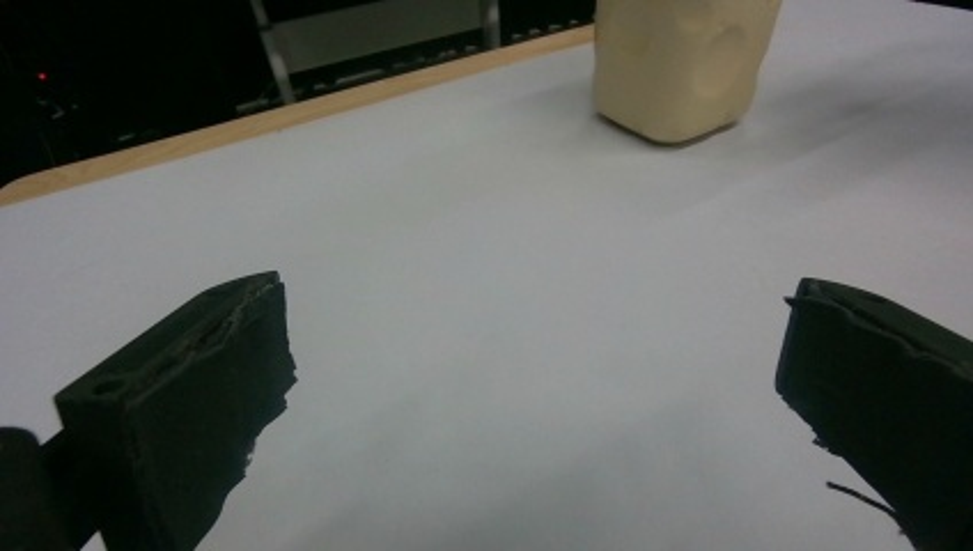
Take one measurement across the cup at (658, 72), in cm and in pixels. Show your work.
Real size ≈ 9.6 cm
Edge pixels: (595, 72), (758, 72)
Size in the image = 758 - 595 = 163 px
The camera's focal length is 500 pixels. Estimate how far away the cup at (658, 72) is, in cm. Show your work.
Distance = focal length × real size / size in the image = 500 × 9.6 / 163 = 29.4 cm
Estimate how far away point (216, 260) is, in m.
0.256
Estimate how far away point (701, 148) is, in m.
0.308
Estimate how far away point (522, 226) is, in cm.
26.0
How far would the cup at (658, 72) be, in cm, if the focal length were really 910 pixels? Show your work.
Distance = focal length × real size / size in the image = 910 × 9.6 / 163 = 53.6 cm
